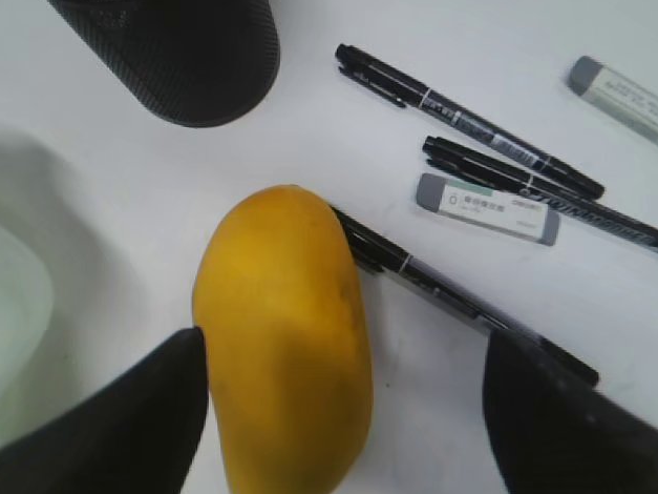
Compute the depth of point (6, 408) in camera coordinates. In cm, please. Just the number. 22.9
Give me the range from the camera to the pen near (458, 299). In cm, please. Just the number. 22.5
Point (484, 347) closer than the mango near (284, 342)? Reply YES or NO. NO
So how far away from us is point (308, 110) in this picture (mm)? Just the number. 251
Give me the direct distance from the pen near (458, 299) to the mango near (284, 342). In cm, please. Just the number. 10.0
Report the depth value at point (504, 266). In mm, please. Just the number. 232
